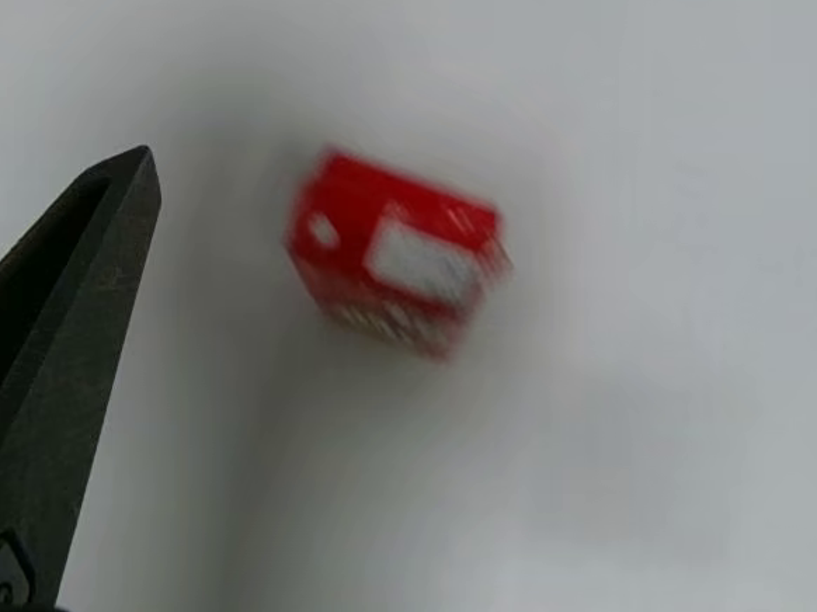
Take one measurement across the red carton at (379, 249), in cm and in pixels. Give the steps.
Actual span ~ 5.2 cm
Opposite edges: (292, 216), (485, 290)
Span in pixels = sqrt((485 - 292)**2 + (290 - 216)**2) = 207 px
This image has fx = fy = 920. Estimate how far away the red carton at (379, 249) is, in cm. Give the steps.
Distance from the camera = focal length * actual span / span in pixels = 920 * 5.2 / 207 = 23.1 cm
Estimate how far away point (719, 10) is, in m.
0.351
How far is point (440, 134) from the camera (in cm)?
33.3
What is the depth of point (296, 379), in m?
0.307
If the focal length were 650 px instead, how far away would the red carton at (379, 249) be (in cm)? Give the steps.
Distance from the camera = focal length * actual span / span in pixels = 650 * 5.2 / 207 = 16.3 cm
